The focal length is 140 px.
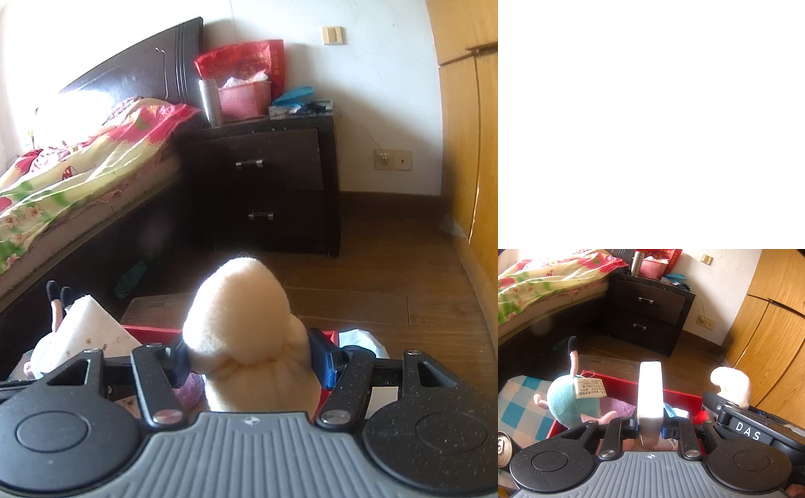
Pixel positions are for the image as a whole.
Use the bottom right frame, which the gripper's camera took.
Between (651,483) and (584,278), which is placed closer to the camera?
(651,483)

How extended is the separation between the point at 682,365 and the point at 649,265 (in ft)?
2.485

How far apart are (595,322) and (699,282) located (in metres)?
0.904

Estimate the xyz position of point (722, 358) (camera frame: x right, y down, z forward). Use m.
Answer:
(0.617, -0.175, 1.118)

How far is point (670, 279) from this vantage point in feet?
2.770

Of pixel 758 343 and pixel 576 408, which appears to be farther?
pixel 758 343

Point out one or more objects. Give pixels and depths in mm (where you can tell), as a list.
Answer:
- can (504, 448)
- red box (682, 400): 298 mm
- pig toy (569, 402): 147 mm
- blue-and-white checked cloth (519, 400)
- white sponge (650, 390): 112 mm
- paper tag (589, 388): 166 mm

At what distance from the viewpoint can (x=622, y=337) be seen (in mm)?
991

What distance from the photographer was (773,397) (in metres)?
0.456

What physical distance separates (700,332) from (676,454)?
4.343 feet

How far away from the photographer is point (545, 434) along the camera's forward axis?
0.673 ft

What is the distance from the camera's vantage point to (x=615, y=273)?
0.705m

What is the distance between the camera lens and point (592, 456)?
5.8 centimetres

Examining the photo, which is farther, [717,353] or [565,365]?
[717,353]

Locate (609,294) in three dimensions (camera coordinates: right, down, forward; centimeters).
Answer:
(-28.0, -55.7, 80.4)

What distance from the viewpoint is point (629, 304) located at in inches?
32.39

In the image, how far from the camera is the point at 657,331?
91.3 cm

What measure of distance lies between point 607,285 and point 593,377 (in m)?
0.781
